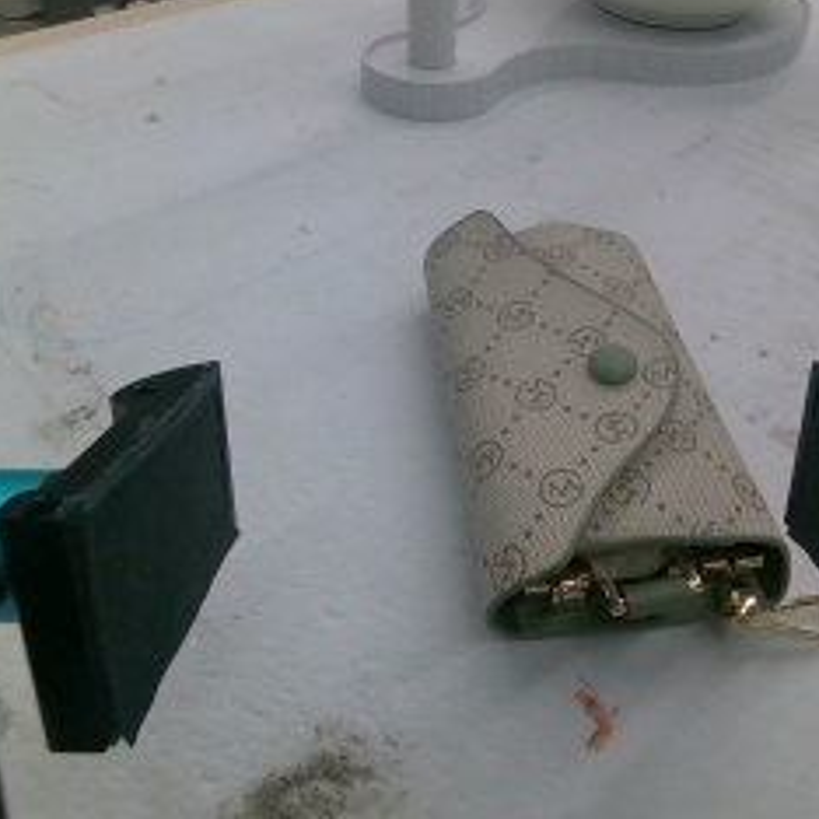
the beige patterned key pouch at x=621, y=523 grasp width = 5.7 cm
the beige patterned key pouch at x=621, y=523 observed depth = 14.1 cm
